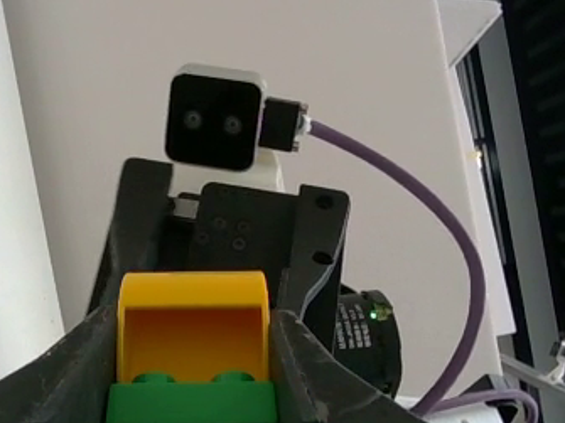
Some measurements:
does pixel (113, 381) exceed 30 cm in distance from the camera no
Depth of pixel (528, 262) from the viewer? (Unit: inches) 156 in
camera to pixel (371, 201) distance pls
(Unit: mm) 871 mm
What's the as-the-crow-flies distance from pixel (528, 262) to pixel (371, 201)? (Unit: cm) 337 cm
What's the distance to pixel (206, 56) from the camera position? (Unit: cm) 85 cm
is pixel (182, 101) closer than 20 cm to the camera no
